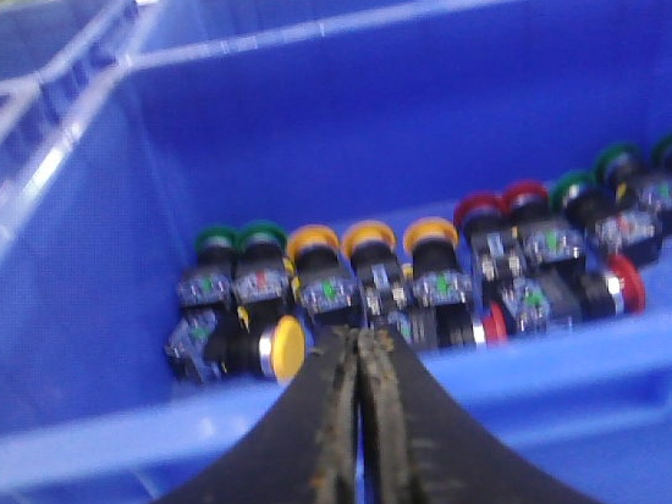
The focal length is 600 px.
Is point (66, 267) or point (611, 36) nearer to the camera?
point (66, 267)

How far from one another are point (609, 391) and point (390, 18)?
0.999 feet

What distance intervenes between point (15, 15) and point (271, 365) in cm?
54.8

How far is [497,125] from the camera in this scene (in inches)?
17.29

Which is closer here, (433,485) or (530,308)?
(433,485)

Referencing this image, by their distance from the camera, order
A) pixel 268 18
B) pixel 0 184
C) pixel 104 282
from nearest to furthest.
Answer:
pixel 104 282 → pixel 0 184 → pixel 268 18

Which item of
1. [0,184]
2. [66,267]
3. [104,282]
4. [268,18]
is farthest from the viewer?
[268,18]

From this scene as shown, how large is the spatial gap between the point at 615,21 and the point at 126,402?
15.18 inches

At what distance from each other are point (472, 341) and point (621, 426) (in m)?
0.170

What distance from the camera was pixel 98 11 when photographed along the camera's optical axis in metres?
0.661

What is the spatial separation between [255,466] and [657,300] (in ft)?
1.151

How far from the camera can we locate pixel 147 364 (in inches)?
13.35

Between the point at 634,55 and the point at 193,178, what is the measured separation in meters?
0.327

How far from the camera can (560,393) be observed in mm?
153

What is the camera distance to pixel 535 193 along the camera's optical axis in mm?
421

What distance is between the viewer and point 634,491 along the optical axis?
18.6 centimetres

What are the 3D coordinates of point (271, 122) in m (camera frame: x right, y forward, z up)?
(-0.046, 0.425, 0.092)

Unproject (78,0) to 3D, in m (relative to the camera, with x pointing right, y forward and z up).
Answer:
(-0.278, 0.654, 0.273)

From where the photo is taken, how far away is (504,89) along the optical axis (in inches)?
16.64

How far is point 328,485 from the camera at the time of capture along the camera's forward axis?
71mm

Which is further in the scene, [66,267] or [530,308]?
[530,308]

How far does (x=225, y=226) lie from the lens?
18.52 inches

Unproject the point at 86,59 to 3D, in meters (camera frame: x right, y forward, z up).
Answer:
(-0.197, 0.477, 0.152)
